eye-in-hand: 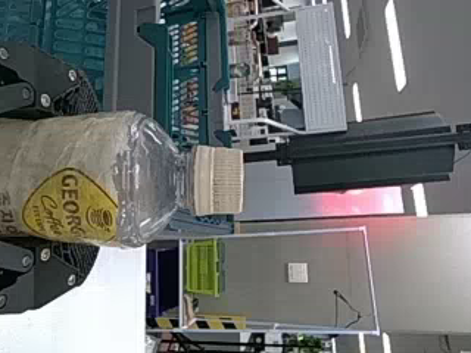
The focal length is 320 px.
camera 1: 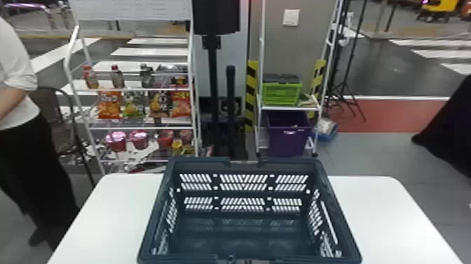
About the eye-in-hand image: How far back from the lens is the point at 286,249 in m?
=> About 2.2 meters from the camera.
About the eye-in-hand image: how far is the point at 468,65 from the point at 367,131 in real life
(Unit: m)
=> About 2.0 meters.
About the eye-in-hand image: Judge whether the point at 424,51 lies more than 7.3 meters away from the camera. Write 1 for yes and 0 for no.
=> 0
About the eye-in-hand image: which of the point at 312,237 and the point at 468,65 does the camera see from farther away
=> That's the point at 468,65.
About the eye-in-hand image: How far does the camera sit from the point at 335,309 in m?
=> Looks like 2.1 meters.
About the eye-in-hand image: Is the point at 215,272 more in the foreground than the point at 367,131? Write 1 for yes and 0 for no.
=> 0
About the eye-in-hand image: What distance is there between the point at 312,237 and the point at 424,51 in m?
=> Close to 2.7 meters.
